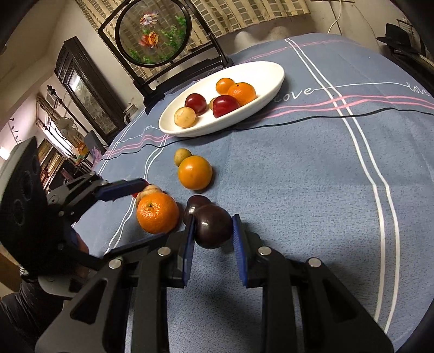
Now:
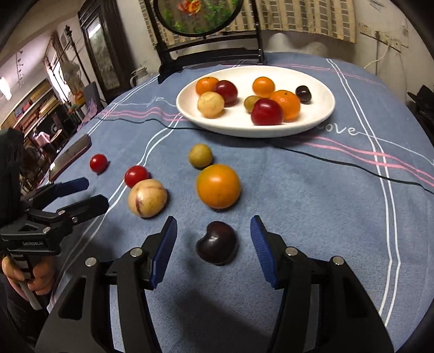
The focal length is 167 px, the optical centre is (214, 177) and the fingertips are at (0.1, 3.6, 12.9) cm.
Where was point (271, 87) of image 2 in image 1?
[230, 84]
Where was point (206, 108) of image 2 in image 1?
[180, 121]
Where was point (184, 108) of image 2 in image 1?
[165, 128]
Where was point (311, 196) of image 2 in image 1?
[271, 154]
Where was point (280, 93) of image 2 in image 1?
[233, 87]
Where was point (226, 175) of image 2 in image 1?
[196, 161]
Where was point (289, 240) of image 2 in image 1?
[257, 194]
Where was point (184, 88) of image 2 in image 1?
[164, 112]
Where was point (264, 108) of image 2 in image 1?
[220, 104]
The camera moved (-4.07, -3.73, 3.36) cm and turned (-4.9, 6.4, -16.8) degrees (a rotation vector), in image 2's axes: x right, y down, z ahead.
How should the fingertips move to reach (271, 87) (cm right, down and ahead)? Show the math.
Match in image 1: (230, 84)
Lens distortion: too large to triangulate
Estimated depth: about 22.7 cm
Right of the camera: about 8.9 cm
Down from the camera: about -14.2 cm
From the fingertips = (right, down, depth) - fingertips = (8.9, -14.2, 22.7) - (0.1, 3.6, 12.9) = (8.8, -17.8, 9.8) cm
Between the fingers? no
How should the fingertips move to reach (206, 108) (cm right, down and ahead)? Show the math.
Match in image 1: (180, 121)
Lens distortion: small
With the camera's turn undone = (180, 121) rotated by (4.9, -6.4, 16.8) degrees = (180, 92)
Disparity in x = 180 - 206 = -26 px
Pixels from centre = 180 - 214 = -34 px
Depth = (focal length * move right - pixels from centre * move ahead) / disparity = (167 * (-4.07) - (-34) * 3.36) / (-26) = (-679.69 - (-114.24)) / (-26) = -565.45 / (-26) = 21.7 cm
Right of the camera: about -1.2 cm
Down from the camera: about -9.6 cm
From the fingertips = (right, down, depth) - fingertips = (-1.2, -9.6, 21.7) - (0.1, 3.6, 12.9) = (-1.3, -13.2, 8.8) cm
Between the fingers? no
